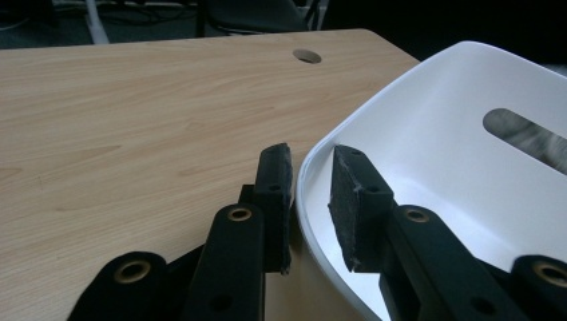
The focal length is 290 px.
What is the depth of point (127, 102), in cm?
31.1
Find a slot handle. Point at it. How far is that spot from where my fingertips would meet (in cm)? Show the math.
Where the fingertips would meet: pixel (308, 180), depth ≈ 11.4 cm
Slot handle: pixel (528, 134), depth ≈ 22.8 cm
Forward = object depth - fingertip depth = 22.8 - 11.4 = 11.4 cm
Right of the fingertips ≈ 18.5 cm
Down from the fingertips ≈ -2.9 cm
Distance = √(forward² + right² + down²) = √(11.4² + 18.5² + (-2.9)²) = 21.9 cm
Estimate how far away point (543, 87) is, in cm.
21.0
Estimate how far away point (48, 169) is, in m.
0.23
